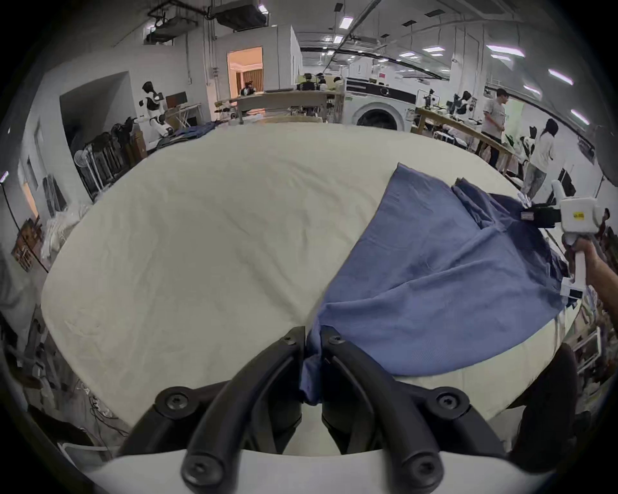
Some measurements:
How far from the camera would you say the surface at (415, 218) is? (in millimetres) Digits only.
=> 245
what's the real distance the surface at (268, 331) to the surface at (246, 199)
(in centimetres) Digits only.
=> 21.5
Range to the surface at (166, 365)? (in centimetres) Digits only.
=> 11.8
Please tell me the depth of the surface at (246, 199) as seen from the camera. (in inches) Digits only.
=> 11.2
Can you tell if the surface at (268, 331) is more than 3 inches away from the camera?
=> Yep.
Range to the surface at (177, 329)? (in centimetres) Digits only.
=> 14.4
